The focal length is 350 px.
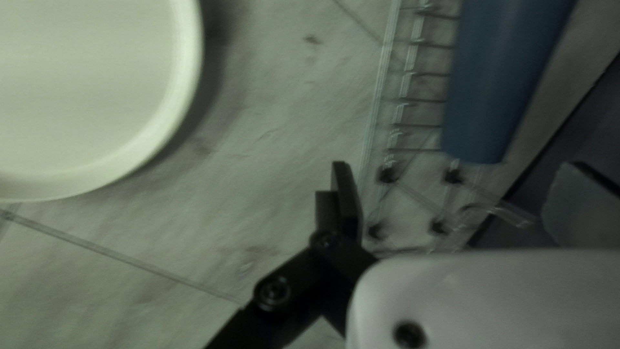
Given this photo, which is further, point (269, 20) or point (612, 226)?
point (269, 20)

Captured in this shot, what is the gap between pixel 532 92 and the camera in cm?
30.3

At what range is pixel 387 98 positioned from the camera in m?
0.358

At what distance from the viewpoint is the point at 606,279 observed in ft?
0.249

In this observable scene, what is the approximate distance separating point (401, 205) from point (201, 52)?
0.273 m

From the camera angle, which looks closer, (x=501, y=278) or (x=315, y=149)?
(x=501, y=278)

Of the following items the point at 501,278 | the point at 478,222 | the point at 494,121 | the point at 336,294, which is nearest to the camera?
the point at 501,278

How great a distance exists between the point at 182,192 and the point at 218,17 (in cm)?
16.0

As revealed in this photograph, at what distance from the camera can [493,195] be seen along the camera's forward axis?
450 millimetres

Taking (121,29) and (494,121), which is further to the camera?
(494,121)

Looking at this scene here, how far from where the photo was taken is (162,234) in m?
0.338

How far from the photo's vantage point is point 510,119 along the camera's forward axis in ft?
1.012

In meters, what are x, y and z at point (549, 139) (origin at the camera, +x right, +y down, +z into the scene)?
(0.320, -0.042, 0.455)

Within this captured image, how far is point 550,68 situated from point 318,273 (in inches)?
17.41

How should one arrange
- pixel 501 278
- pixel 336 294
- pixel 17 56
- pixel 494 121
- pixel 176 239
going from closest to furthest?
pixel 501 278, pixel 336 294, pixel 17 56, pixel 494 121, pixel 176 239

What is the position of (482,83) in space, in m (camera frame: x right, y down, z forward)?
(0.152, -0.076, 0.298)

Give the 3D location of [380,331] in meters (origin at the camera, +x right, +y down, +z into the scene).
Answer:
(0.015, 0.031, 0.068)

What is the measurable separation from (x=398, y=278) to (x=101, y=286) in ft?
1.156

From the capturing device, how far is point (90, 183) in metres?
0.284

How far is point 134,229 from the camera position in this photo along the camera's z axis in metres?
0.328

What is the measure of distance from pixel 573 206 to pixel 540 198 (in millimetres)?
388

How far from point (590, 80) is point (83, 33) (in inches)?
21.67

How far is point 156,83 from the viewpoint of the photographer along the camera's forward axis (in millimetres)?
287
